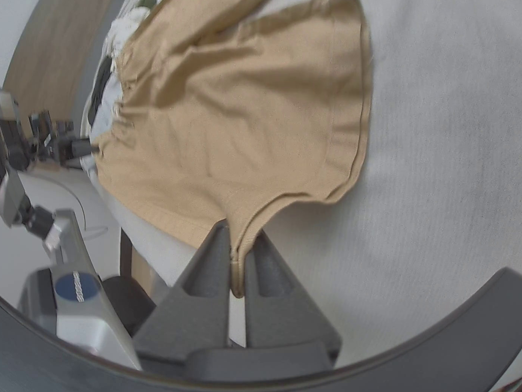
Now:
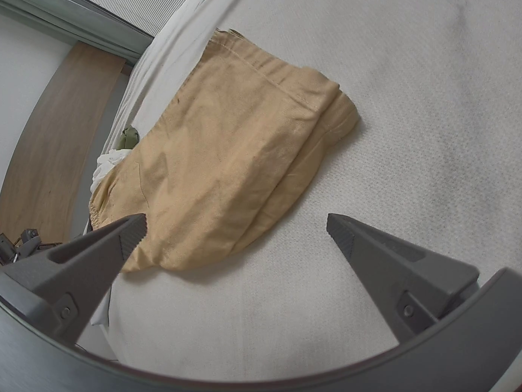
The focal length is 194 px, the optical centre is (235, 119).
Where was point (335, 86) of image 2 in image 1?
out of view
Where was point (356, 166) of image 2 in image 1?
out of view
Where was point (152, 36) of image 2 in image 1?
out of view
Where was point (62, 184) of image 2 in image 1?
[69, 60]
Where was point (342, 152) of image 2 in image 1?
out of view
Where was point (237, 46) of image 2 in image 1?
out of view
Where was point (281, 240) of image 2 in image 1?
out of view
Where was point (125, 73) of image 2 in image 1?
out of view
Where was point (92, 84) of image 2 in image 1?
out of view
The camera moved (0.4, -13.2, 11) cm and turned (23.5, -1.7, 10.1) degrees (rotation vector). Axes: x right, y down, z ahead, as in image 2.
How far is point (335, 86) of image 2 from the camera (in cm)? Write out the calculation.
Match in image 1: out of view, so can't triangulate
Estimated depth ~ 10.7 cm
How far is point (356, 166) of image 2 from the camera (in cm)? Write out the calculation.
Match in image 1: out of view, so can't triangulate
Estimated depth ~ 9.8 cm
